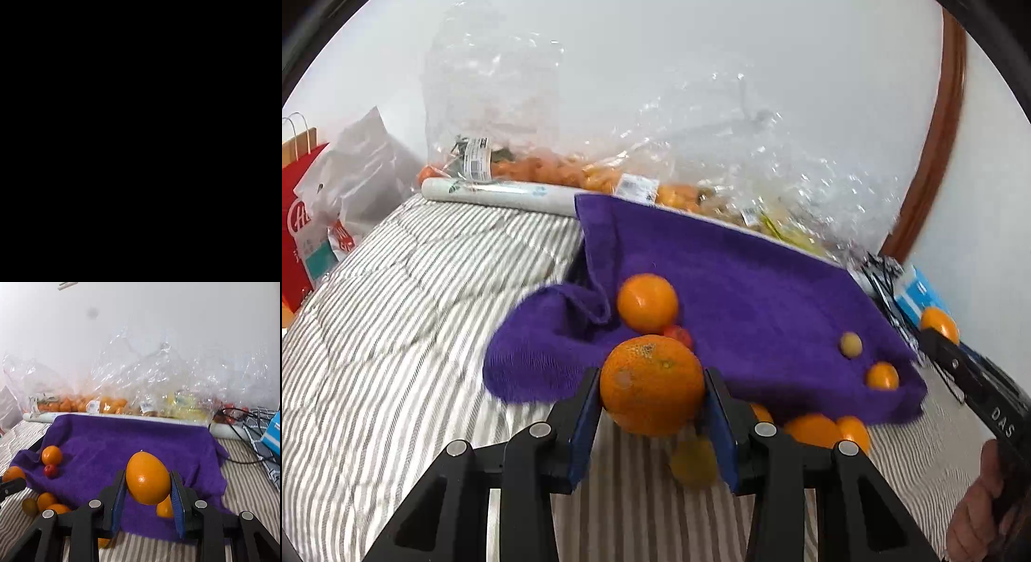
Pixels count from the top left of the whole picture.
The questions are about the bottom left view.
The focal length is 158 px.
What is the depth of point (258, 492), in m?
0.193
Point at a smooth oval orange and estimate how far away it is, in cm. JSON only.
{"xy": [147, 477], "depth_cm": 9.8}
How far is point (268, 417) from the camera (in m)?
0.343
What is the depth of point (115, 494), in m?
0.085
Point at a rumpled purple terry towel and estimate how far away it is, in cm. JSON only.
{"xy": [119, 443], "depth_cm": 31.0}
